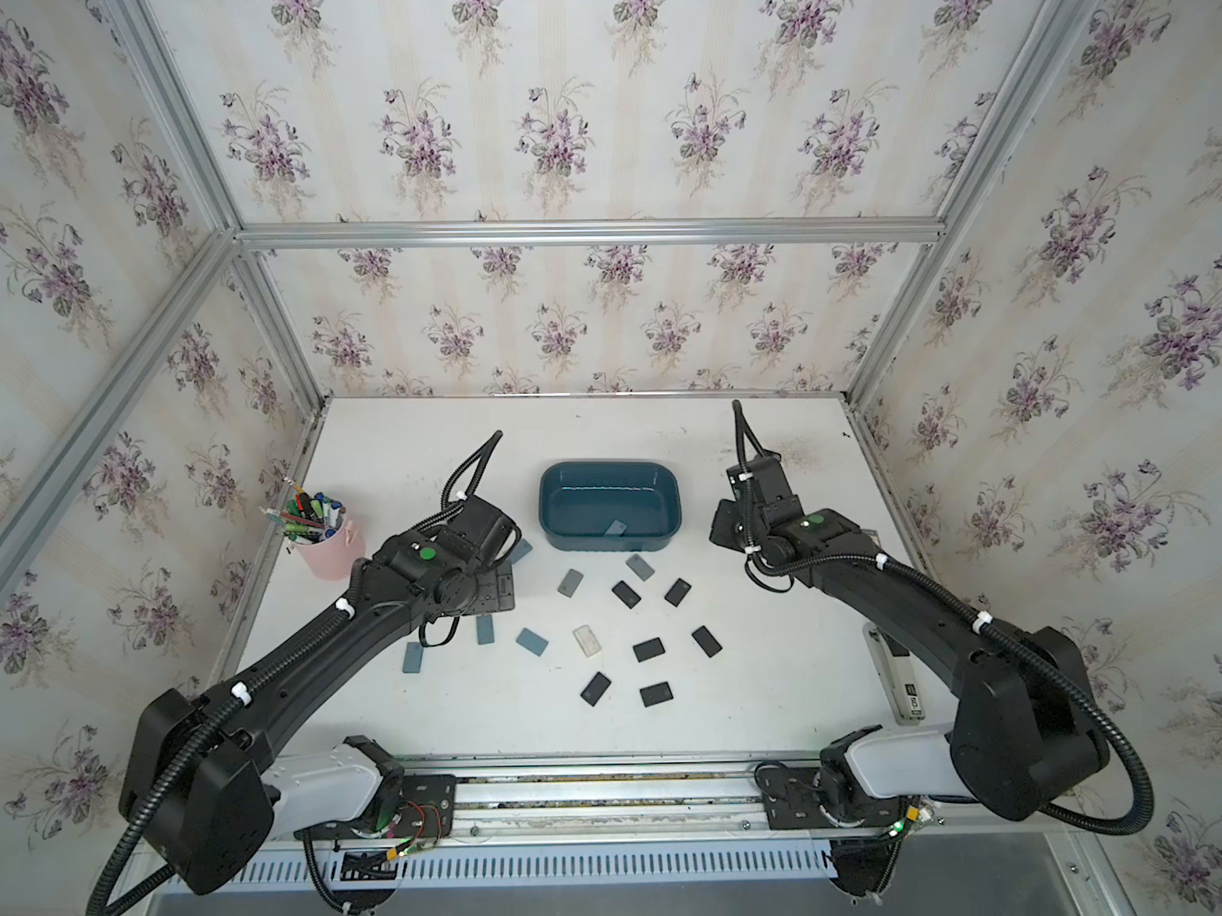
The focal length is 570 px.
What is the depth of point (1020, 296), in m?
0.849
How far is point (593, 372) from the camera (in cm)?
122.6
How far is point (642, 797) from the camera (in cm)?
75.4
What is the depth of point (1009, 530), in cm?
86.7
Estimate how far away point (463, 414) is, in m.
1.201
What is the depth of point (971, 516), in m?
0.947
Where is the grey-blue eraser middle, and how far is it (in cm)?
(533, 643), 88.1 cm
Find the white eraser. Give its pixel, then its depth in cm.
(584, 635), 88.5 cm
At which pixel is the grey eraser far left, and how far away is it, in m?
(413, 652), 0.866 m
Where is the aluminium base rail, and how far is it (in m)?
(672, 821), 0.731 m
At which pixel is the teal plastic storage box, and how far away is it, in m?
(578, 501), 1.034 m
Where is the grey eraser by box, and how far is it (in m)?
(639, 567), 0.964 m
